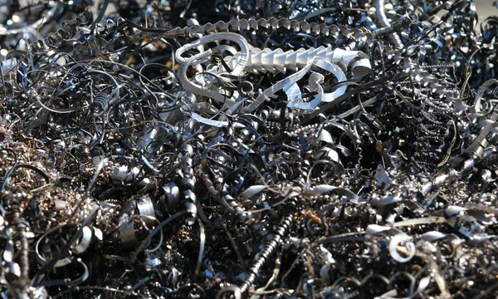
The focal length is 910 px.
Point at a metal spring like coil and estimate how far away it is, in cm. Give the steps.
Pixel: (301, 60)
Opposite edges: (227, 60), (368, 60)
Span in pixels = 368 − 227 = 141 px
True span ≈ 14.5 cm
Depth = focal length × true span ÷ span in pixels = 910 × 14.5 ÷ 141 = 93.6 cm
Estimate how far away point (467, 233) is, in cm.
74.4
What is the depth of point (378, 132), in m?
0.926
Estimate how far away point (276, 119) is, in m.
0.896
